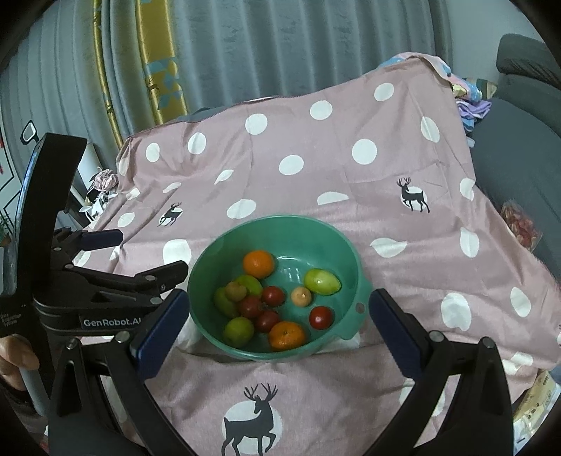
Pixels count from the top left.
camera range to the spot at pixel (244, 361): 21.4 cm
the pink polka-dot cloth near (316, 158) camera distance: 56.0 cm
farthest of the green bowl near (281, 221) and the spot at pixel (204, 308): the green bowl near (281, 221)
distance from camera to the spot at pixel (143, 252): 38.6 cm
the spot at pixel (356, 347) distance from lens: 22.1 cm
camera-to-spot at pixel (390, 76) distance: 43.5 cm
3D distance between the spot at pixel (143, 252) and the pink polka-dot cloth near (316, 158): 48.9 cm
